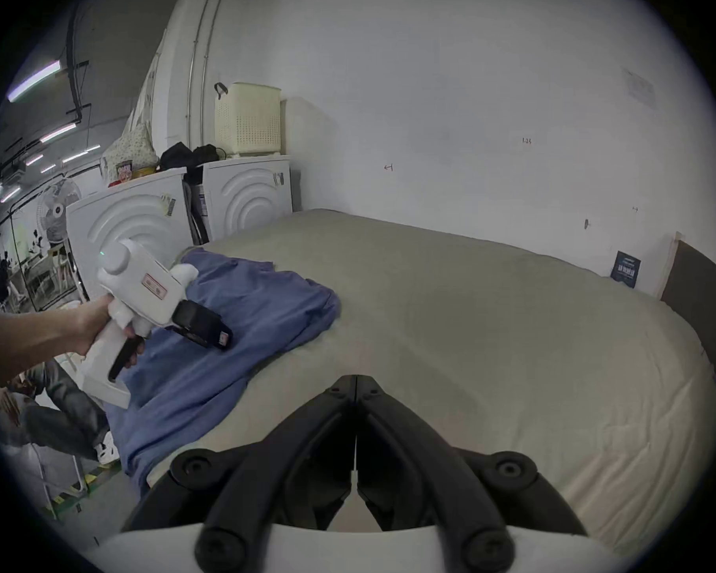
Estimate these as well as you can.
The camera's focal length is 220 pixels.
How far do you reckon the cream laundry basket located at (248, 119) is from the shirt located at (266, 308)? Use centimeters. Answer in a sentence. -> Measured in 3D, the distance from the cream laundry basket located at (248, 119) to the shirt located at (266, 308) is 124.0 cm.
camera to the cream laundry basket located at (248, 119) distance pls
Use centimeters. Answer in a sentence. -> Judging by eye, the cream laundry basket located at (248, 119) is 94.7 cm from the camera.
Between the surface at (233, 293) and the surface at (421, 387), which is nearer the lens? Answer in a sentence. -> In the depth comparison of the surface at (421, 387) and the surface at (233, 293), the closer one is the surface at (421, 387).
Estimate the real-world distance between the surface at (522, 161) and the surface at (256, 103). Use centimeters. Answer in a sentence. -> The segment joining the surface at (522, 161) and the surface at (256, 103) has a length of 142.6 cm.
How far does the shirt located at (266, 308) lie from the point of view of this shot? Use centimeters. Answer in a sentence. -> The scene depth at the shirt located at (266, 308) is 36.7 cm.
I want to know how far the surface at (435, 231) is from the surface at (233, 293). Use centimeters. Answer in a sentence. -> The actual distance between the surface at (435, 231) and the surface at (233, 293) is close to 79.9 cm.
